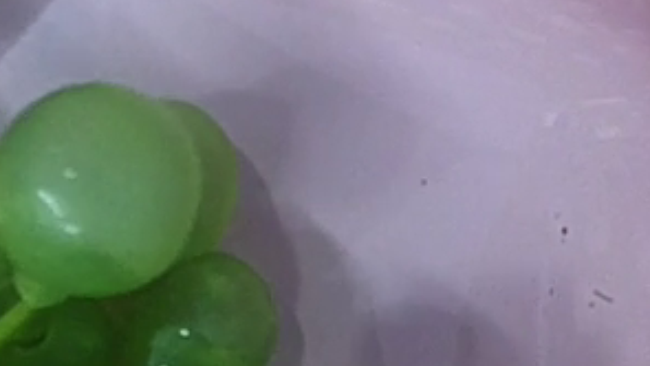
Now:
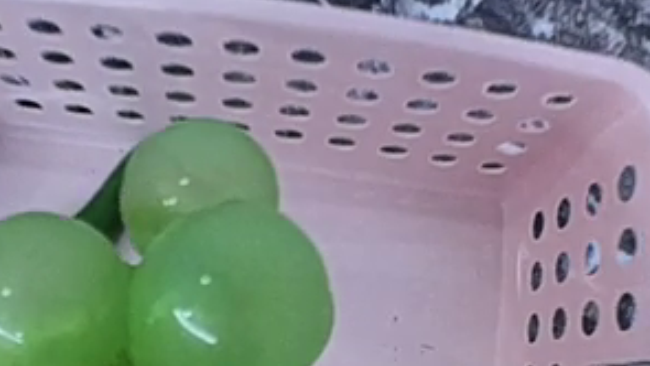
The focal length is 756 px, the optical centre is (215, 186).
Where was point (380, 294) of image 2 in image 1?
[548, 178]
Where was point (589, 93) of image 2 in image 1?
out of view
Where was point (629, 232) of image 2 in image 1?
out of view
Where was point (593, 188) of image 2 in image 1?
out of view
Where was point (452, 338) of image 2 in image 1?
out of view
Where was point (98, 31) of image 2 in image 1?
out of view
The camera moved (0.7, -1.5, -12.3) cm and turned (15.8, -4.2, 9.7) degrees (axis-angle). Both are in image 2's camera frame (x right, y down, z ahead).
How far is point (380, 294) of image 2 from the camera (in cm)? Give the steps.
Same point in image 1: (548, 178)
Lens distortion: too large to triangulate
Depth: about 21.7 cm
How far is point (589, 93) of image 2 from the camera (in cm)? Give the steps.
Same point in image 1: out of view, so can't triangulate
Depth: about 15.5 cm
